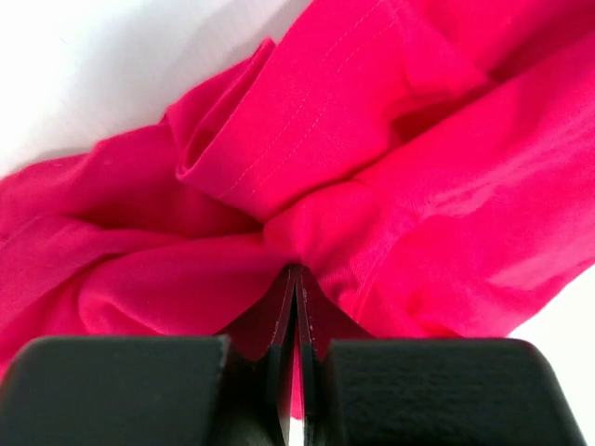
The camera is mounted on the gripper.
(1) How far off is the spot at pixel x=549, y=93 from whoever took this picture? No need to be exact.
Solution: 12 centimeters
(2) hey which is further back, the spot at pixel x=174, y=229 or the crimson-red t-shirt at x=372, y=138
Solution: the spot at pixel x=174, y=229
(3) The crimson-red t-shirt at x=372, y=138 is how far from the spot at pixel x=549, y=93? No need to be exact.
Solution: 6 centimeters
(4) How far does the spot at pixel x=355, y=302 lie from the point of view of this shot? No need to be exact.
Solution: 14 centimeters
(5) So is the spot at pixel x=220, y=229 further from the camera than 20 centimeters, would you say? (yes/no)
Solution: no
